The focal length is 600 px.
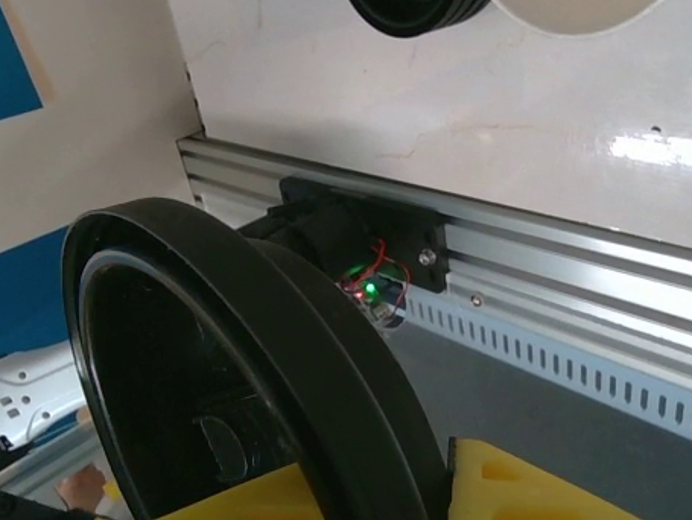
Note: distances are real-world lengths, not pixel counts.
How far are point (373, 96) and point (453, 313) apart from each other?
18.5 centimetres

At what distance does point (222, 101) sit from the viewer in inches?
24.24

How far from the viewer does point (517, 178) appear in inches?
14.80

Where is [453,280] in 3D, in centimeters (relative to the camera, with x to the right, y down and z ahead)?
(8.6, 1.6, 46.8)

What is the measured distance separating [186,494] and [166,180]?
2.152 ft

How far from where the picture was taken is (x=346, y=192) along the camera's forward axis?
20.42 inches

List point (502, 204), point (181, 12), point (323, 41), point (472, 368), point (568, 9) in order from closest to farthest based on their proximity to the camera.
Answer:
point (568, 9), point (502, 204), point (323, 41), point (472, 368), point (181, 12)

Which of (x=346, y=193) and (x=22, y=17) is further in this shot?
(x=22, y=17)

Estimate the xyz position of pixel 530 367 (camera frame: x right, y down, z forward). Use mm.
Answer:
(141, 82, 447)

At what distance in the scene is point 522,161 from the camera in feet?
1.208

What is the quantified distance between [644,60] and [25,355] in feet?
1.498

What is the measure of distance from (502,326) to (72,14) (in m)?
0.529

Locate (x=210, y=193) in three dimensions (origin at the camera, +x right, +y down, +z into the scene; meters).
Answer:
(-0.162, -0.080, 0.735)

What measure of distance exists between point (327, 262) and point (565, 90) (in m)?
0.225

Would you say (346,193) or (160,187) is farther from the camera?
(160,187)

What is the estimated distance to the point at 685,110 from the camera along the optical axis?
280 millimetres

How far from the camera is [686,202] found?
0.983 feet

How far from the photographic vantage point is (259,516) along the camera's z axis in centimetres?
7.2

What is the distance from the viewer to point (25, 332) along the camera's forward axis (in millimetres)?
673

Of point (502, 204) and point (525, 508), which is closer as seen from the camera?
point (525, 508)

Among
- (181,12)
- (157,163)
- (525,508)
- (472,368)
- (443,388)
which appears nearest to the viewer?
(525,508)

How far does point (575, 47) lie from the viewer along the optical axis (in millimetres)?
308

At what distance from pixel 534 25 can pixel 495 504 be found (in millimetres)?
179
